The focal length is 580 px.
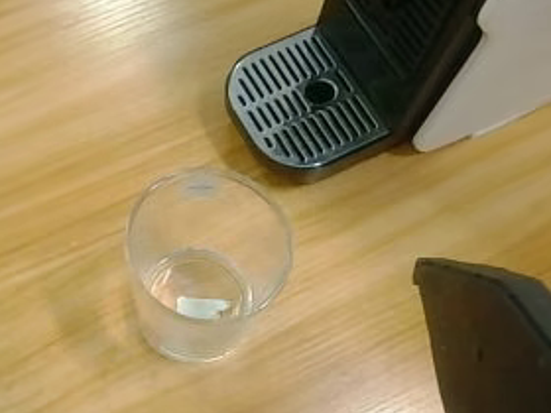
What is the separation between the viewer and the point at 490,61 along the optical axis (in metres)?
0.324

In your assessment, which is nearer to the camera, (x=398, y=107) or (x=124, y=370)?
(x=124, y=370)

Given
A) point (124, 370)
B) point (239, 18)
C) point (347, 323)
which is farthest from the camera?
point (239, 18)

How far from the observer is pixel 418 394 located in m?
0.314

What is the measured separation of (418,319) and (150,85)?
0.213m

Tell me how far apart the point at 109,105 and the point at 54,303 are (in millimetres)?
131

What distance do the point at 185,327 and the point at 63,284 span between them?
0.082m

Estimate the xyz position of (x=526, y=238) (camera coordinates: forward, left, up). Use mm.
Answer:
(376, -147, -21)

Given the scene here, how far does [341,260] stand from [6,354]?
0.630ft

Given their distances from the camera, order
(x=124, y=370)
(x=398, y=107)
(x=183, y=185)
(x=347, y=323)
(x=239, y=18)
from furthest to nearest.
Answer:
(x=239, y=18)
(x=398, y=107)
(x=347, y=323)
(x=124, y=370)
(x=183, y=185)

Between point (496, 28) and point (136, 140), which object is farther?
point (136, 140)

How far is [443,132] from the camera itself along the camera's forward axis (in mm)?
375

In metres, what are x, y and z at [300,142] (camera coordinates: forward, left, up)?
(0.349, -0.013, 0.035)

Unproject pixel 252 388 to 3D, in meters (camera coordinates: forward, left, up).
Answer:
(0.297, 0.010, -0.094)

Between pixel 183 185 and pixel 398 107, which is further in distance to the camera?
pixel 398 107

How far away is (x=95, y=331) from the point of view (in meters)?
0.295

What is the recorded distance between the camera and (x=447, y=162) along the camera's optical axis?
1.284ft

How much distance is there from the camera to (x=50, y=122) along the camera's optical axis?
1.153 feet

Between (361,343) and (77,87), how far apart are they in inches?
8.97

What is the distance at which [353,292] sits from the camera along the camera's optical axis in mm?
336

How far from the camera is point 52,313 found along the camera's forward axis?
0.294 meters

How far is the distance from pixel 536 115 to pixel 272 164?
0.187 m

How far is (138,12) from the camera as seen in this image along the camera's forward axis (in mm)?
404
